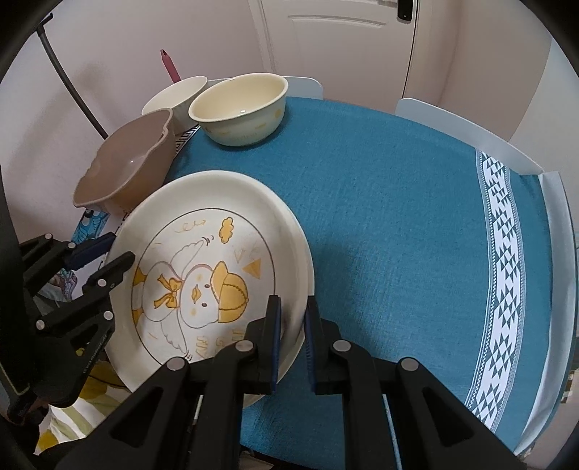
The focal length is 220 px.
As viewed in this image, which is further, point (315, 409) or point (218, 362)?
point (315, 409)

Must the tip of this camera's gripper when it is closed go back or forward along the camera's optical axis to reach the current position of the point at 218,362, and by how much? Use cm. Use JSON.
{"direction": "back", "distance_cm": 6.3}

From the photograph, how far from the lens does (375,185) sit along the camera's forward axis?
7.29 inches

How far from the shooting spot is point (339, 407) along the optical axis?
12.1 cm

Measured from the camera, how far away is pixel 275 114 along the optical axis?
19.2 centimetres

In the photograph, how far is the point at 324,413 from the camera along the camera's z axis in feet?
0.394

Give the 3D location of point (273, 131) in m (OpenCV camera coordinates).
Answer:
(-0.019, -0.121, 0.214)

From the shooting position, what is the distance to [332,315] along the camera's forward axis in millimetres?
148

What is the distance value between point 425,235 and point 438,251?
18mm

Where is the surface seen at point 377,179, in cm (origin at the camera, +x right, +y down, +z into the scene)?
(7.9, -6.1, 18.7)

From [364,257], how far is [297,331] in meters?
0.085

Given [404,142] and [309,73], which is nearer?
[404,142]

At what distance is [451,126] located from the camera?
0.184 m

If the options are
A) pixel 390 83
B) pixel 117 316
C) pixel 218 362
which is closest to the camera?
pixel 218 362

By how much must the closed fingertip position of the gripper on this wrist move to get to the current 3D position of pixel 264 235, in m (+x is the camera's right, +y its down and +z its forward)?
(-0.019, -0.044, 0.021)

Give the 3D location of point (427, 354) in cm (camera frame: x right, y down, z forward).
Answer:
(10.0, 8.0, 12.8)

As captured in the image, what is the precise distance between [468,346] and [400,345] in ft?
0.213

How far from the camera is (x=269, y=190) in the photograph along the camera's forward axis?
0.136 meters

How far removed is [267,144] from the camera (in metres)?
0.218

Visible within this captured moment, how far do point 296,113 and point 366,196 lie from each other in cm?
13.9

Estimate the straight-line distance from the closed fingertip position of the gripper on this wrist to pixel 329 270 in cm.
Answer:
4.5

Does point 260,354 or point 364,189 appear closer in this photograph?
point 260,354

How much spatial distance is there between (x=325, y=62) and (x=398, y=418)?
1267mm

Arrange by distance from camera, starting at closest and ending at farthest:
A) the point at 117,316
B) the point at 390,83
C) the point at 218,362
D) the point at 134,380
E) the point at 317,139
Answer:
the point at 218,362
the point at 134,380
the point at 117,316
the point at 317,139
the point at 390,83

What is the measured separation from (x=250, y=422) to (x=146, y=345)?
101mm

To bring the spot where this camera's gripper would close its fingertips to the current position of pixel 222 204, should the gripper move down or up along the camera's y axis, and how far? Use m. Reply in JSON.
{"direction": "up", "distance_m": 0.068}

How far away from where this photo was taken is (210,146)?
0.229 meters
